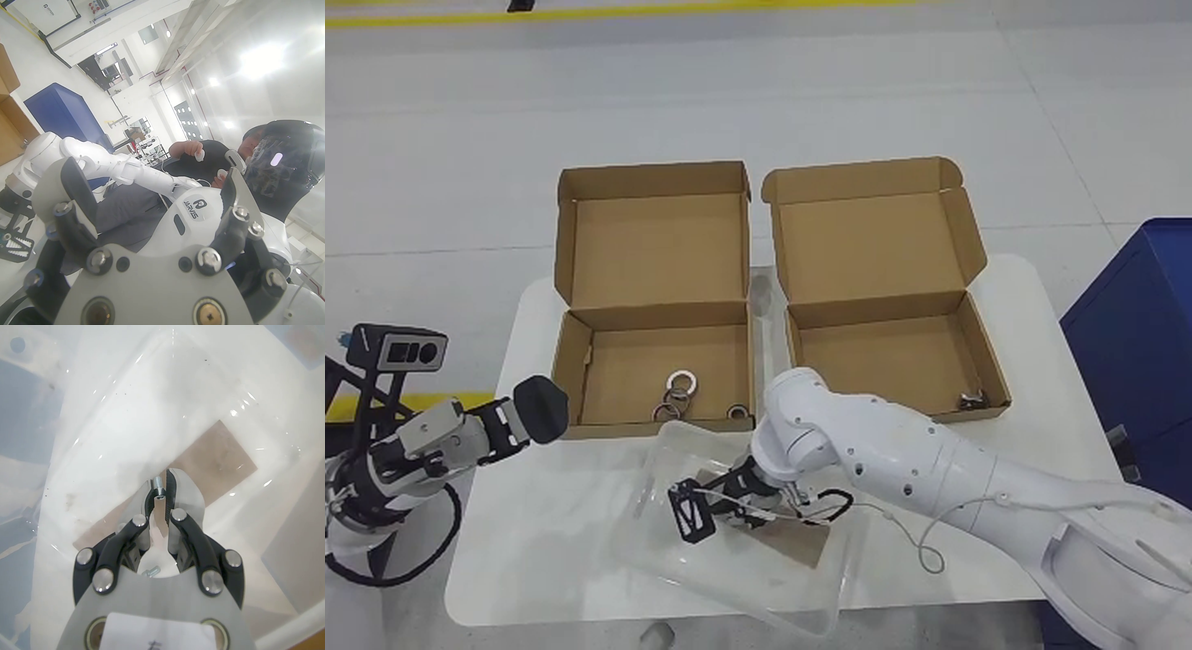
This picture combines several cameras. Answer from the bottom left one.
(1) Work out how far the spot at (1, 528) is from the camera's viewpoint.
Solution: 177 millimeters
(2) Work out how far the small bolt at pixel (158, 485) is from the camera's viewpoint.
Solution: 111 millimeters
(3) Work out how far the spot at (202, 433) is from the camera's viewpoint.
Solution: 135 millimeters
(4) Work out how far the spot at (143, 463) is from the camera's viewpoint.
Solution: 146 millimeters
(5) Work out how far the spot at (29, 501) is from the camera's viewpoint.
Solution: 165 millimeters
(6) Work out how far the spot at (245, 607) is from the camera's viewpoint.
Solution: 190 millimeters
